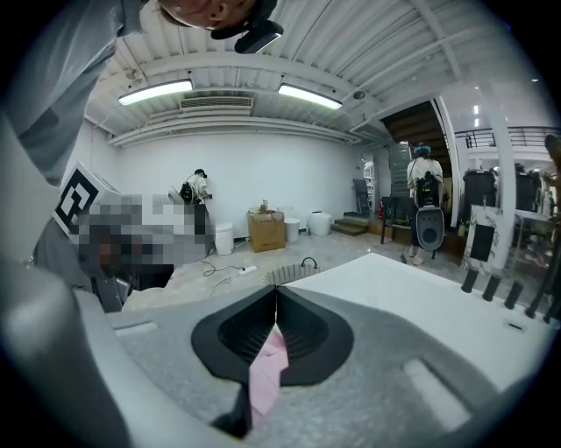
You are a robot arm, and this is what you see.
Distance of the point at (351, 130) from camera < 6.8 ft? Answer yes or no.
No

distance from camera to the point at (215, 114), in feet? Number only.
6.3

Give me the depth of the point at (298, 168). Use feet. Number only.
10.1

Could you figure out which of the point at (256, 132) and the point at (351, 207) is farther away?
point at (351, 207)

How far does the point at (199, 279) lie from the point of view of this shot, in feet? Number only.
4.8

Estimate the distance between the camera and the point at (365, 225). Use feet. Number only.
9.2

